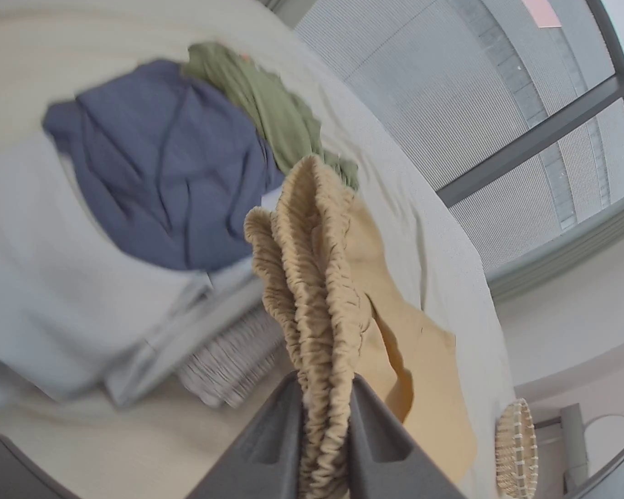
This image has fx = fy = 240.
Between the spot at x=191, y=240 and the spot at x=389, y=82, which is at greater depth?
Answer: The spot at x=389, y=82 lies farther out.
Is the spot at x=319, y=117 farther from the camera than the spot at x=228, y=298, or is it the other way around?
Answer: The spot at x=319, y=117, I'd say.
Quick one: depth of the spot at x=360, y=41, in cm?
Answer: Roughly 100.7 cm.
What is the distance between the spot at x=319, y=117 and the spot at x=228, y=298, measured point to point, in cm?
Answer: About 46.4 cm, straight-line.
